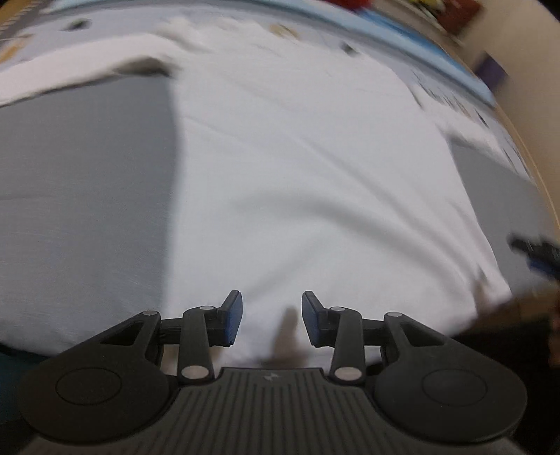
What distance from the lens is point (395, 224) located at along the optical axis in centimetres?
26.9

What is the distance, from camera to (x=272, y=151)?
26.3 centimetres

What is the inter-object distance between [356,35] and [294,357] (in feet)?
2.63

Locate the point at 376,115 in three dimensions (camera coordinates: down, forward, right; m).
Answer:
(-0.188, 0.358, 0.163)

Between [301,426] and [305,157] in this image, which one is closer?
[301,426]

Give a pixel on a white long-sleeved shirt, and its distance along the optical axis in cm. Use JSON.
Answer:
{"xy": [298, 175], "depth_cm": 25.6}

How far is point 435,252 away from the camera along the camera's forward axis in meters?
0.27

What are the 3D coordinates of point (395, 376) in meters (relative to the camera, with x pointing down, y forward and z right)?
(0.037, 0.055, 0.032)

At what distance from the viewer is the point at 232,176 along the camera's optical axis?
0.773 feet

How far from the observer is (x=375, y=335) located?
0.09 metres

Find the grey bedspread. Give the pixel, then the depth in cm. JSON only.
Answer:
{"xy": [81, 196], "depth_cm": 18.6}

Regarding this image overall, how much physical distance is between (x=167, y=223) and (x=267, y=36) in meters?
0.42

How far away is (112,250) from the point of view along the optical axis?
180 mm

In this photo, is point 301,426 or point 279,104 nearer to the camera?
point 301,426

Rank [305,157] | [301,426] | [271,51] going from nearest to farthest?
[301,426]
[305,157]
[271,51]

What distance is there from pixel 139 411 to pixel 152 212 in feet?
0.61

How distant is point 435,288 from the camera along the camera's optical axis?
0.820 ft

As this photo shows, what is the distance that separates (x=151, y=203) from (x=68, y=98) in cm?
21.3

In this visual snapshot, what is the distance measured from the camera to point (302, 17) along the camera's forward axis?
1.670 feet
